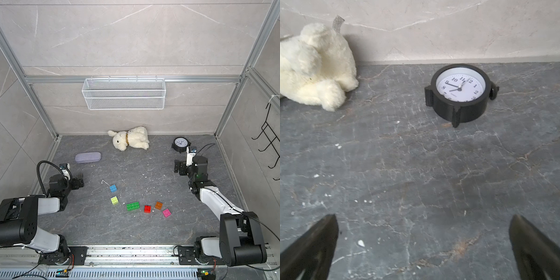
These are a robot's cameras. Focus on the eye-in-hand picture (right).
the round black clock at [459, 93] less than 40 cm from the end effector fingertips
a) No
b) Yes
b
